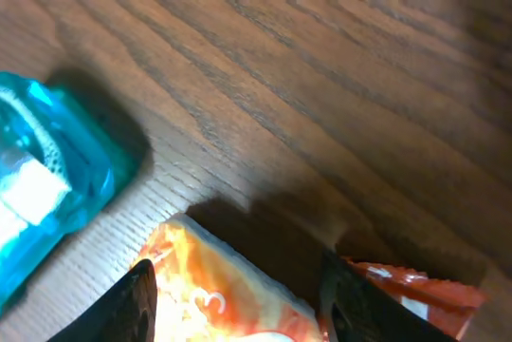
Prompt: If the snack packet located at 224,303 is going to bump into the bottle located at 29,170 by moving sideways, it has to move which way in the picture, left or right?
Response: left

Prompt: Which side of the bottle located at 29,170 is the inner side, facing the snack packet located at 224,303, in the image, right or left?
Response: right

Prompt: If the photo were read like a map with north at the top, which of the bottle located at 29,170 or the snack packet located at 224,303 would be further south?
Response: the snack packet

